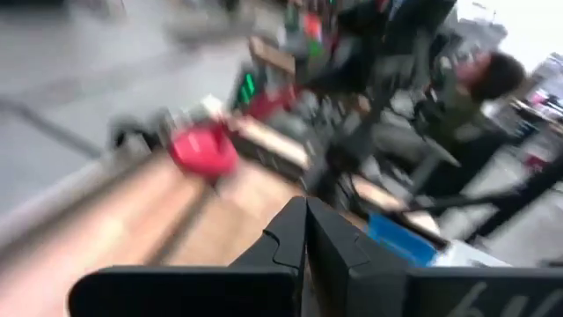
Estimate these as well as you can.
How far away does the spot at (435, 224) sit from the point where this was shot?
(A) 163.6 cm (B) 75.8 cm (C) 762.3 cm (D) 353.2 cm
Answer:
(B)
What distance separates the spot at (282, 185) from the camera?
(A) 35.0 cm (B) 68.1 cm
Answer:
(B)
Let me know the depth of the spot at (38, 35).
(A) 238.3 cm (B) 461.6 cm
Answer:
(A)
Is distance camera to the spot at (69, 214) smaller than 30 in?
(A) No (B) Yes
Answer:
(B)
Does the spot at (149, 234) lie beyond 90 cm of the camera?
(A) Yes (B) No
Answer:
(B)
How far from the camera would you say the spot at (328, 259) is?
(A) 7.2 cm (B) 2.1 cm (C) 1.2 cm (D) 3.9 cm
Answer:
(A)
